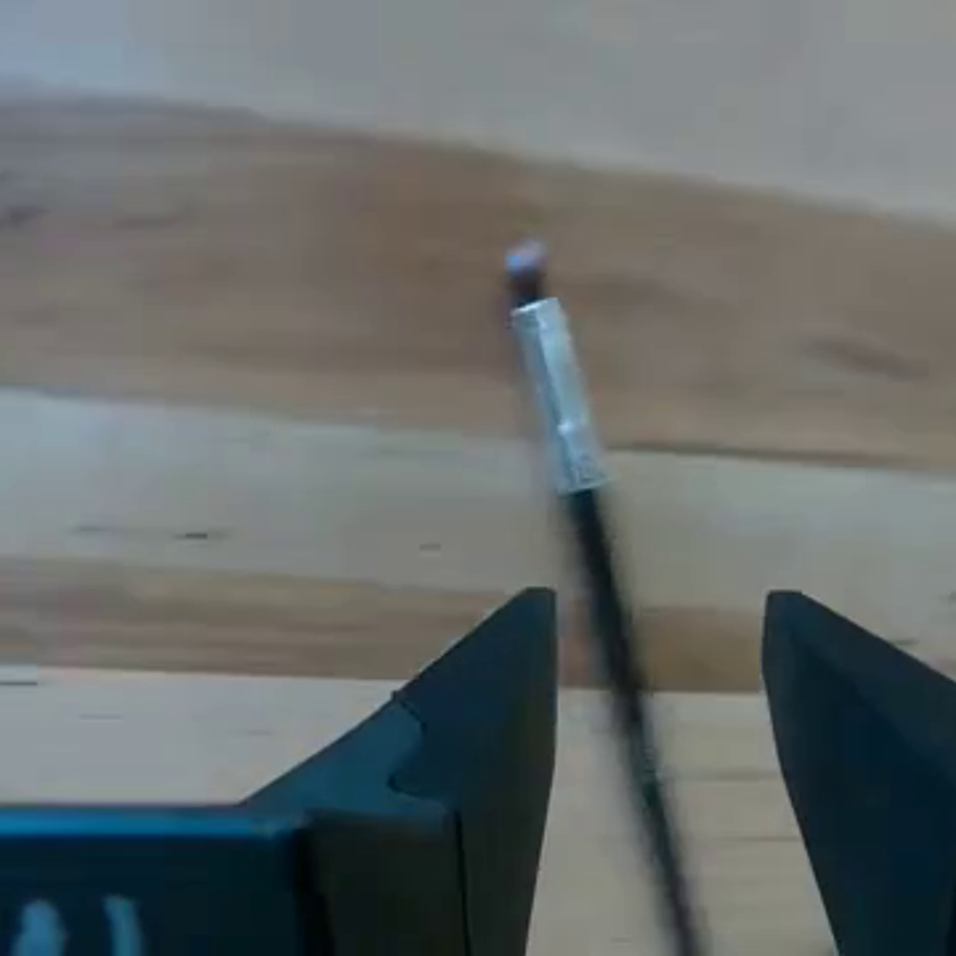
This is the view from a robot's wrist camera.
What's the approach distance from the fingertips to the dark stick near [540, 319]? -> Approximately 4.1 centimeters
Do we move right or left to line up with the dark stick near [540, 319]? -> Left
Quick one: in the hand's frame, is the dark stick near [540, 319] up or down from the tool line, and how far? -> Up: 3.3 centimeters
